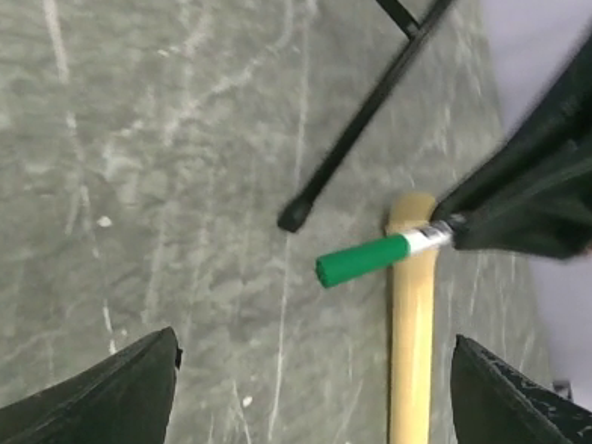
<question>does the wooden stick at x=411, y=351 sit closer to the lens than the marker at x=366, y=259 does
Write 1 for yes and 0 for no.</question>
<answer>0</answer>
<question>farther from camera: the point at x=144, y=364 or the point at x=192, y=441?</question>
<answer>point at x=192, y=441</answer>
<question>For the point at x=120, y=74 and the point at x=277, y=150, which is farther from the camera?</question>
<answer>point at x=277, y=150</answer>
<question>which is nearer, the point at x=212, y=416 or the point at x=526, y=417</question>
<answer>point at x=526, y=417</answer>
